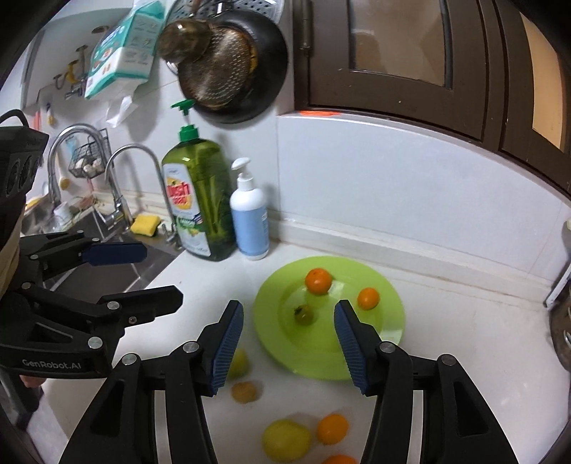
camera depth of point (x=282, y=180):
393 mm
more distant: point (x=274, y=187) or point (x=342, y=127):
point (x=274, y=187)
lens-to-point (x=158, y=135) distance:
432 mm
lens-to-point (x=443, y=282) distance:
346 mm
